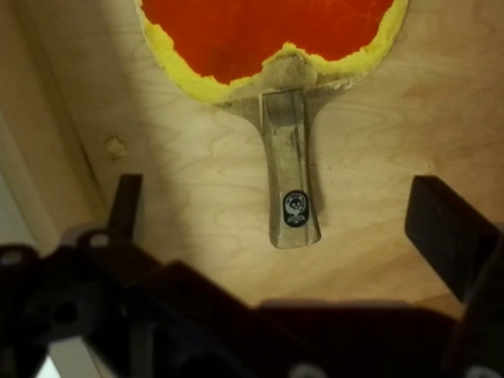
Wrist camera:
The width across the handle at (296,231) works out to 1.0 in.
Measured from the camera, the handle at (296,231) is 12.1 in away.
